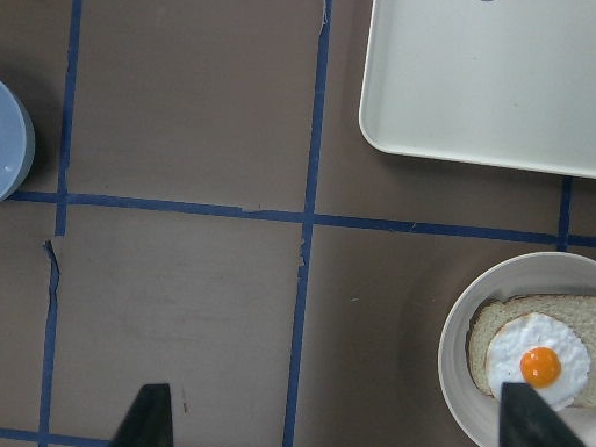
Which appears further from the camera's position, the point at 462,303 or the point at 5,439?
the point at 5,439

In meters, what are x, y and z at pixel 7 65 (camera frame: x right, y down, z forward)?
(-0.283, -0.154, 0.514)

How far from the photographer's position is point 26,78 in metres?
0.514

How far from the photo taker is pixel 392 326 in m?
0.521

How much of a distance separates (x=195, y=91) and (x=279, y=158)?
10.3 centimetres

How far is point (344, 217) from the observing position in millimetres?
516

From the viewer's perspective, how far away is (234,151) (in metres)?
0.515

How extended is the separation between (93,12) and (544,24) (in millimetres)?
428

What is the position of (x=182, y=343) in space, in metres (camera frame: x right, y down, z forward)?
(-0.112, 0.116, 0.525)

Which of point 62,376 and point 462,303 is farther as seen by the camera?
point 62,376

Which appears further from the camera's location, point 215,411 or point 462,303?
point 215,411

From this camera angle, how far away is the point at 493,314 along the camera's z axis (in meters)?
0.501

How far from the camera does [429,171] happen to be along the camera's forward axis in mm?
512

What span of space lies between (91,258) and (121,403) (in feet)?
0.475

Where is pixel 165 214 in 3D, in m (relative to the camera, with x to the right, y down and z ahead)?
(-0.128, -0.009, 0.519)

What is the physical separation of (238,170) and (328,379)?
21.9 centimetres

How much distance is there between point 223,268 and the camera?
52.1 centimetres

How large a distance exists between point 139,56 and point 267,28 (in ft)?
0.413

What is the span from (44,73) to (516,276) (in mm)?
489

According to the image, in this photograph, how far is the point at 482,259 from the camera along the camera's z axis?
516 mm

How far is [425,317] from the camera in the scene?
0.520 meters
